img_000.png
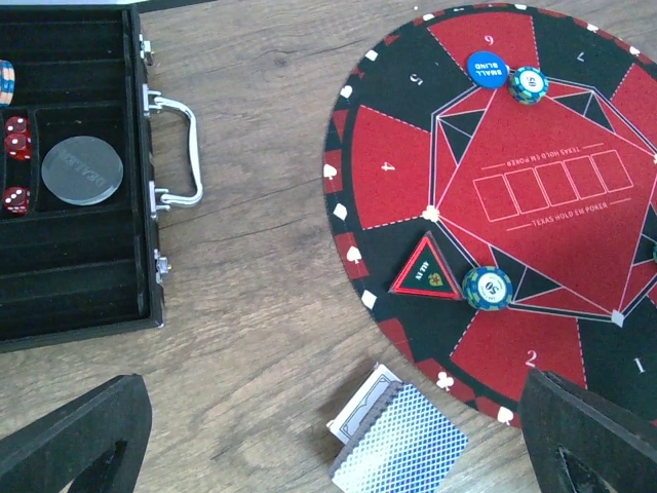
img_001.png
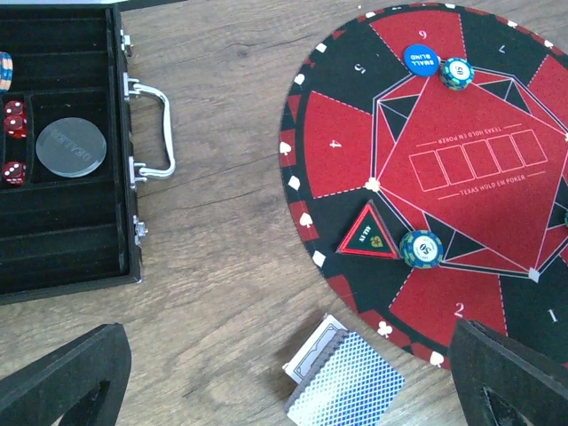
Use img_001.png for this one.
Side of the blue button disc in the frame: right.
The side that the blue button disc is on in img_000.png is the right.
